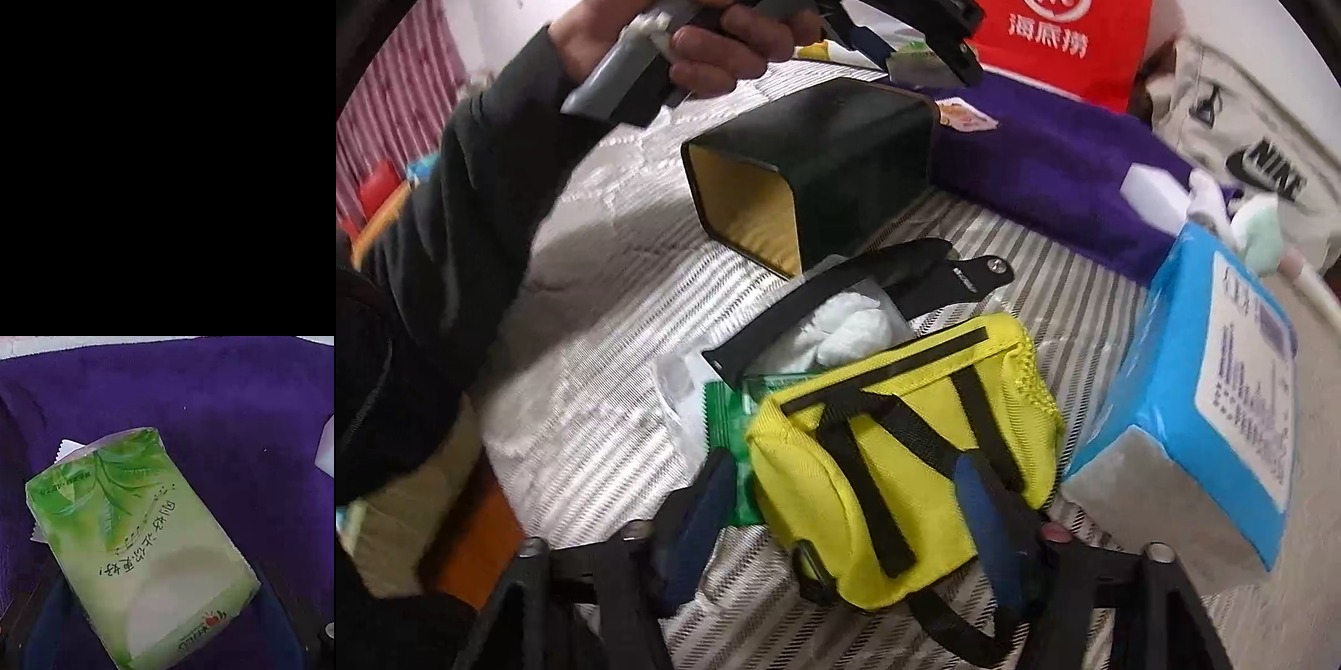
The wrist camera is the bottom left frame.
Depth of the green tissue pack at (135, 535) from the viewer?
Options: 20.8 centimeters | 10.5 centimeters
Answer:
10.5 centimeters
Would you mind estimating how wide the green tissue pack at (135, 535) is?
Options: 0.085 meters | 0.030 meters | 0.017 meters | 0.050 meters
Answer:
0.050 meters
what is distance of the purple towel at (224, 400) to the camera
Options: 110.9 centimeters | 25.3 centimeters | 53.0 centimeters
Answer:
25.3 centimeters
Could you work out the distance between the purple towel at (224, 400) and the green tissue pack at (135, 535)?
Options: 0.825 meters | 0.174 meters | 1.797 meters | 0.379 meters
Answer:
0.174 meters
